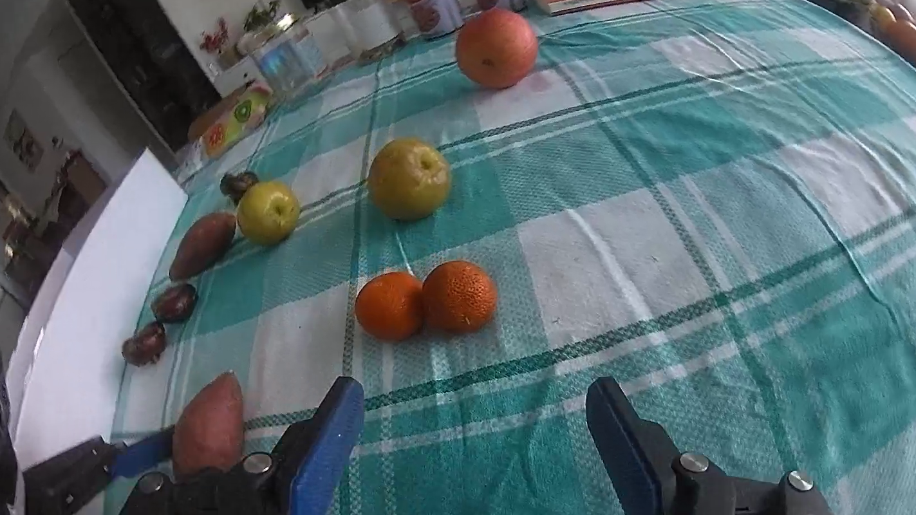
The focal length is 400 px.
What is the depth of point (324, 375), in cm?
18.7
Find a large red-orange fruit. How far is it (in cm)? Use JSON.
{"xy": [497, 44], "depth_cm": 26.1}
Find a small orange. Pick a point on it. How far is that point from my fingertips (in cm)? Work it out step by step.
Where the fingertips would meet: pixel (476, 389), depth: about 12.9 cm
Small orange: pixel (390, 303), depth: about 17.2 cm
Forward = object depth - fingertip depth = 17.2 - 12.9 = 4.3 cm
Right of the fingertips: about -3.8 cm
Down from the fingertips: about -2.6 cm
Distance = sqrt(forward^2 + right^2 + down^2) = sqrt(4.3^2 + (-3.8)^2 + (-2.6)^2) = 6.3 cm
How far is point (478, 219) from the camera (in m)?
0.219
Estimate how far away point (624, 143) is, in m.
0.219
